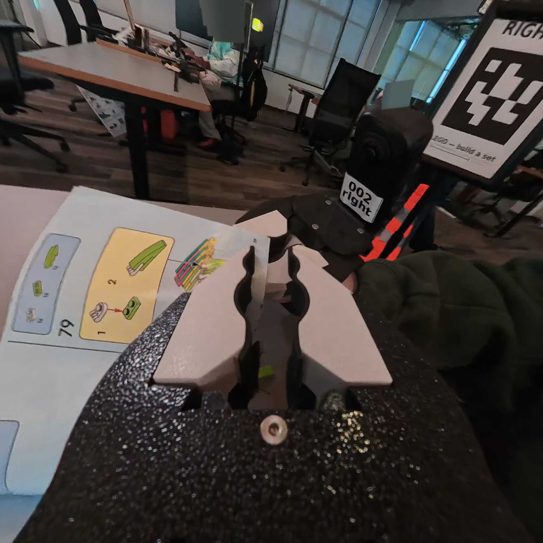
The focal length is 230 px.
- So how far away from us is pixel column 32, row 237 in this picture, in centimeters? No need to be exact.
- I'd estimate 26 centimeters.
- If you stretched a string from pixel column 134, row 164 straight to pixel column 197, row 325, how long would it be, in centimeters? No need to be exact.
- They're about 161 centimeters apart.
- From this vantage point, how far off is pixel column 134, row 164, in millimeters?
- Estimated at 1337 millimeters.
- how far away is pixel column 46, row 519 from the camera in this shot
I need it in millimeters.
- Its depth is about 41 millimeters.
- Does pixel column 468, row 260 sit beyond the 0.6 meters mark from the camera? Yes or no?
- no
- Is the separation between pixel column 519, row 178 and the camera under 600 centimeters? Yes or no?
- yes
